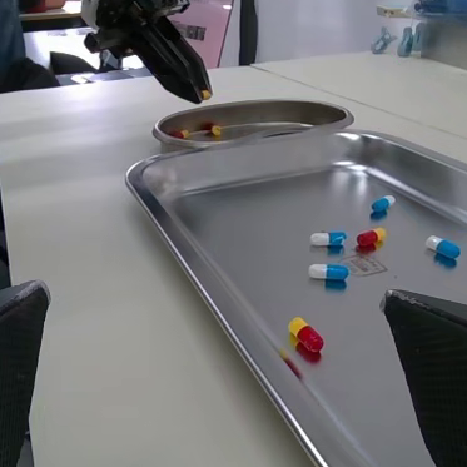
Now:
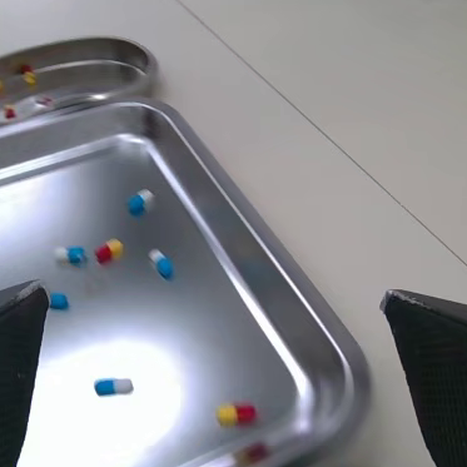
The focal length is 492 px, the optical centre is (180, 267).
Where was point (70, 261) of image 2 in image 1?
[331, 243]
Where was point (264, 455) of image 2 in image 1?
out of view
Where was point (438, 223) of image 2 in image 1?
out of view
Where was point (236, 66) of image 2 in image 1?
[418, 126]
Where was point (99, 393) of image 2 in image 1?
hidden
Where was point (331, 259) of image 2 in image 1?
out of view
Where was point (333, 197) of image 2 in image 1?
out of view
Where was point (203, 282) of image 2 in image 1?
out of view
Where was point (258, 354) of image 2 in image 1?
out of view
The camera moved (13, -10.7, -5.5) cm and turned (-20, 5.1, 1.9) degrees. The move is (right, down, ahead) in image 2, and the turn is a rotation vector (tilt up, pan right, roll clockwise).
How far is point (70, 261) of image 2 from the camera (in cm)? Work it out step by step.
Match in image 1: (331, 243)
Lens distortion: small
Without the rotation = (331, 243) rotated by (20, -5.1, -1.9) degrees = (290, 58)
Shift in x = 290 - 70 = 220 px
Pixels from centre = 290 - 180 = 110 px
Depth = (focal length * move right - pixels from centre * move ahead) / shift = (492 * 13 - 110 * (-5.5)) / 220 = (6396 - (-605)) / 220 = 7001 / 220 = 31.8 cm
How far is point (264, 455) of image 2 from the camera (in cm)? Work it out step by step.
Match in image 1: out of view, so can't triangulate
Depth by eye ≈ 23.1 cm
